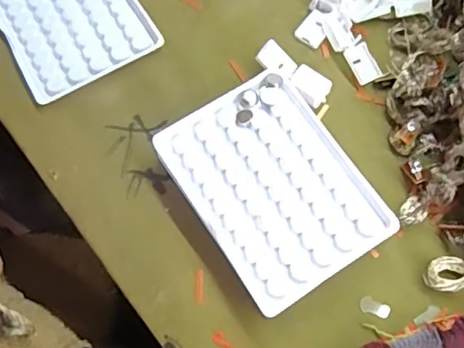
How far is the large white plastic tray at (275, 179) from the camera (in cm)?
34.5
